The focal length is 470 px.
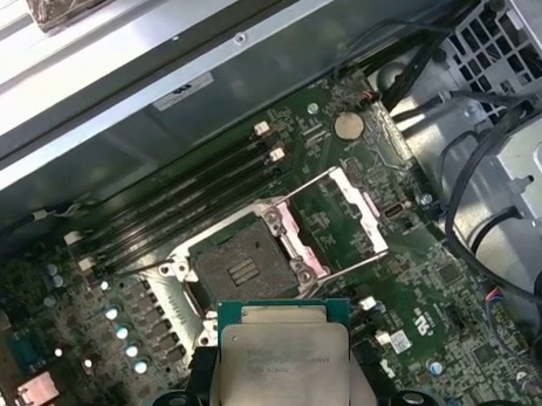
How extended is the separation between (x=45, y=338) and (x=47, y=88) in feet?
0.608

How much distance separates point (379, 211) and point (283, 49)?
0.145 meters

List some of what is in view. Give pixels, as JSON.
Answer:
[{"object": "raised cpu cover", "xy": [363, 215]}]

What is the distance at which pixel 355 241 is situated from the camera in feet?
1.061

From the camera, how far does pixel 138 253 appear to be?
32.1 centimetres

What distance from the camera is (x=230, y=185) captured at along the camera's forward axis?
32.3 cm

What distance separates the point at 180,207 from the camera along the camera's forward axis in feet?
1.056

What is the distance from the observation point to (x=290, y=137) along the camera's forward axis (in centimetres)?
32.6

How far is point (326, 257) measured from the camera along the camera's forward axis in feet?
1.058

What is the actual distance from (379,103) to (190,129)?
5.37 inches

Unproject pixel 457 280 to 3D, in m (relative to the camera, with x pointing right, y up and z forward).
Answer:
(0.128, -0.053, 0.323)

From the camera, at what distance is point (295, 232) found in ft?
1.033

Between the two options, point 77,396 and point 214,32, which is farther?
point 77,396

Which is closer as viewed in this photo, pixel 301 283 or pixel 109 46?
pixel 301 283

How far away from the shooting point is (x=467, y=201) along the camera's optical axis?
339mm

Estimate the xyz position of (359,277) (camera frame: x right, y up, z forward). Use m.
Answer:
(0.061, -0.051, 0.322)

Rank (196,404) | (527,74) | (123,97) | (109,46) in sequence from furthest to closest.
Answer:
(109,46)
(527,74)
(123,97)
(196,404)

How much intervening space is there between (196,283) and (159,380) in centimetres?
7.0
